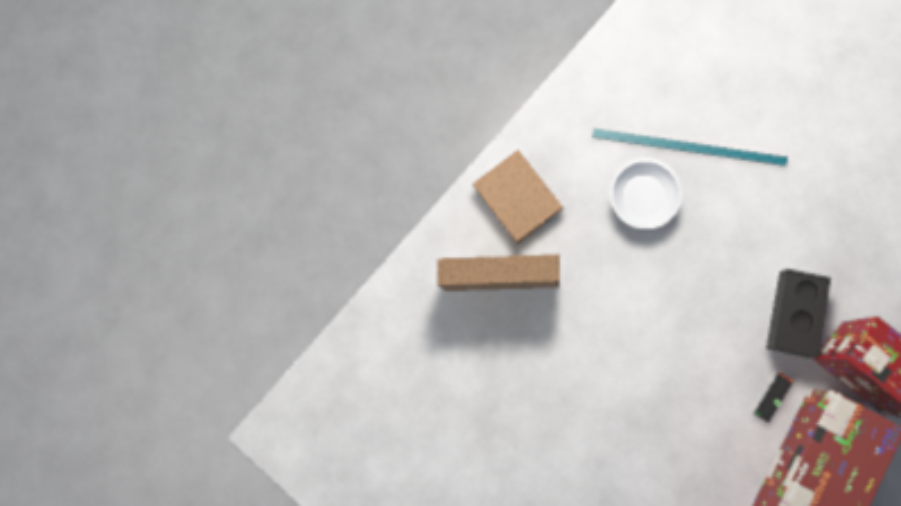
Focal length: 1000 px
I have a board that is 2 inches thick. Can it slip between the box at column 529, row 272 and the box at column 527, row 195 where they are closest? Nope
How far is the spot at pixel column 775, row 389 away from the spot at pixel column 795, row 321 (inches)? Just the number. 3
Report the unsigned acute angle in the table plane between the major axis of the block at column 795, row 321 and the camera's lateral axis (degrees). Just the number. 77
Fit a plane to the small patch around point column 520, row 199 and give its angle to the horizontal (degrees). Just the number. 0
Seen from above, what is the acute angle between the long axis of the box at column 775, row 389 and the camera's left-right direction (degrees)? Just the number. 56
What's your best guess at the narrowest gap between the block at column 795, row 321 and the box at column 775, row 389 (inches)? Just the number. 1
